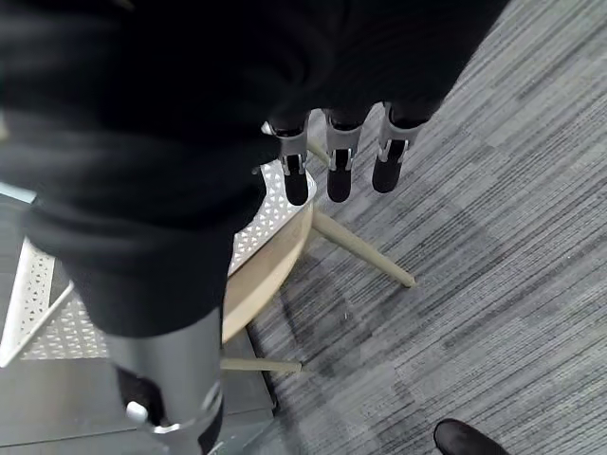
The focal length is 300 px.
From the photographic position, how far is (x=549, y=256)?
59.3 cm

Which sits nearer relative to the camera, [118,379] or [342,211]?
[118,379]

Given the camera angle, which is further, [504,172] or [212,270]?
[504,172]

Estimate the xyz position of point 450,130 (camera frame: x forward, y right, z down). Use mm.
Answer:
(765, 409, -285)

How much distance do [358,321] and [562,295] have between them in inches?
16.03

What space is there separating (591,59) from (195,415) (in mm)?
995

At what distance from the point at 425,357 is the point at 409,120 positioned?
0.68 m

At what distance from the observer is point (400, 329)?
2.321 ft

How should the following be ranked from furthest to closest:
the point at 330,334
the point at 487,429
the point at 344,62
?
the point at 330,334 → the point at 487,429 → the point at 344,62

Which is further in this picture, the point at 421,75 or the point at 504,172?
the point at 504,172

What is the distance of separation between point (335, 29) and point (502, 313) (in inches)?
28.48

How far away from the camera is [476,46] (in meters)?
0.07

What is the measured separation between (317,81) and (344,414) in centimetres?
82.5

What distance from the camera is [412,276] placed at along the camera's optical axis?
2.361 ft

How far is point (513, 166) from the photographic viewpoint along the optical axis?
66.9 cm

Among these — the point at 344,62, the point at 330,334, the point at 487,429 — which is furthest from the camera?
the point at 330,334

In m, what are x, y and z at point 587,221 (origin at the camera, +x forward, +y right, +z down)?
(0.574, 0.576, -0.040)

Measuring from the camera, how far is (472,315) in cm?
63.7

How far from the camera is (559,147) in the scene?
632mm

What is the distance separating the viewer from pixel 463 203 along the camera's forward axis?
703mm

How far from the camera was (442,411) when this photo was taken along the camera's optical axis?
62.4 cm

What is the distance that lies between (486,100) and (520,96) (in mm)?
69

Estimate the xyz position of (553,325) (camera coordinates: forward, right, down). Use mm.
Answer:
(561, 496, 157)
